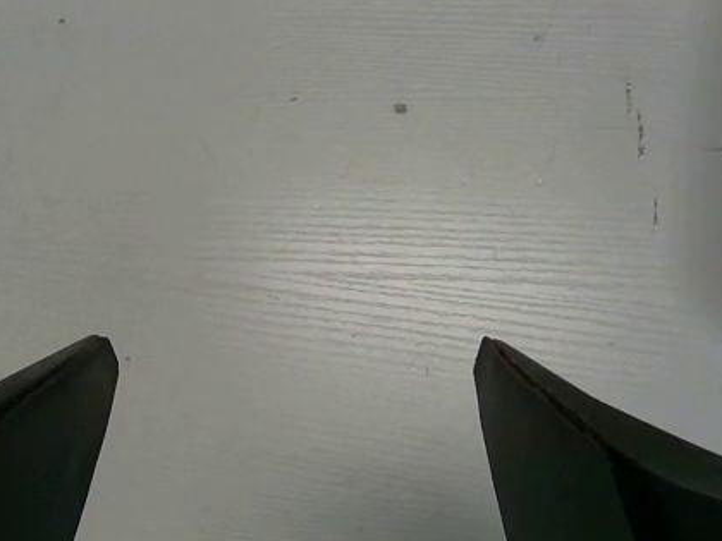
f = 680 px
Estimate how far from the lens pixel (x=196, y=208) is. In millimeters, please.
It's 343mm away.
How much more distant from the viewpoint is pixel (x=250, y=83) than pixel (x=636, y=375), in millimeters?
Looks like 55mm.
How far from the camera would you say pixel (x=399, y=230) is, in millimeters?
It's roughly 323mm from the lens.
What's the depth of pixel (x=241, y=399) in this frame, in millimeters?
About 322mm from the camera.
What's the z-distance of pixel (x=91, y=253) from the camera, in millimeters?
That's 349mm.
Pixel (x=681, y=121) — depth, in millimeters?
About 309mm.
